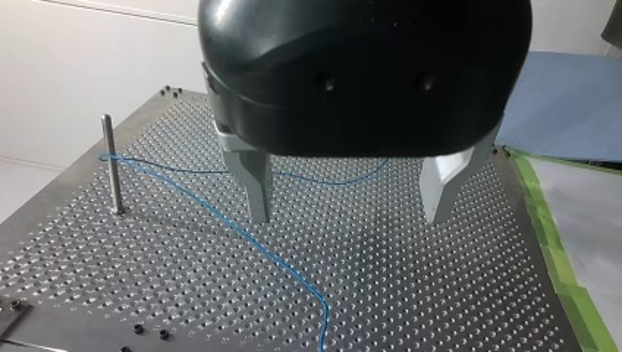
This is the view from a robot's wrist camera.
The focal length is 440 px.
Along the viewing direction, how far away is pixel x=31, y=253? 57.9 centimetres
Camera-wise, pixel x=364, y=226 or pixel x=8, y=250, which is closer? Pixel x=8, y=250
Distance of pixel x=206, y=229 from the lens? 66.1 centimetres
I want to know how far pixel x=418, y=269 is from the camera. 65.1 centimetres
Give the depth of pixel x=37, y=84 relative to the camera. 165.2 centimetres
